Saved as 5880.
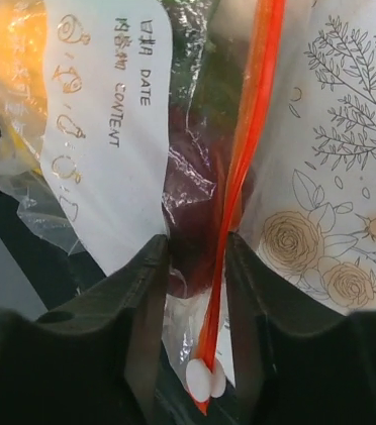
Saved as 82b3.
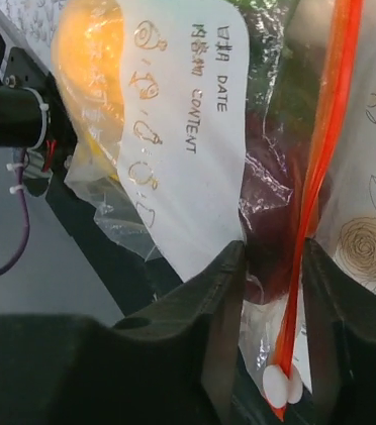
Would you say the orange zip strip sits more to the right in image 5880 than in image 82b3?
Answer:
no
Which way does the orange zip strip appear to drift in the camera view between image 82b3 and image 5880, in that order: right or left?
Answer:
left
